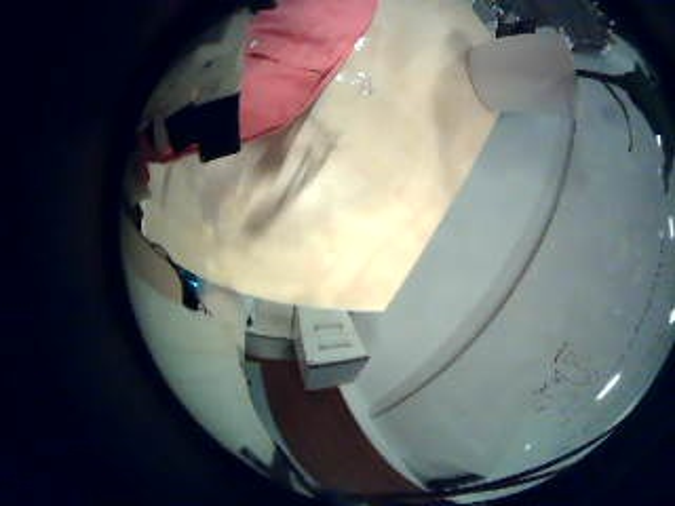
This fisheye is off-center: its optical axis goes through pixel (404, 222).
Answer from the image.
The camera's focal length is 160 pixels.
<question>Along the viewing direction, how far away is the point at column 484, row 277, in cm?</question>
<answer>62.5</answer>
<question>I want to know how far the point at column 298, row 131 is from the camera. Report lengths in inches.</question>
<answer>5.8</answer>
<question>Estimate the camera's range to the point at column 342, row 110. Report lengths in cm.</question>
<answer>16.5</answer>
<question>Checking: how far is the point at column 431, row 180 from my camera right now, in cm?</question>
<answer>28.6</answer>
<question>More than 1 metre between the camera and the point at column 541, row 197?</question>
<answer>no</answer>
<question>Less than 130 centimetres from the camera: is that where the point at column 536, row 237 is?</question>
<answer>yes</answer>
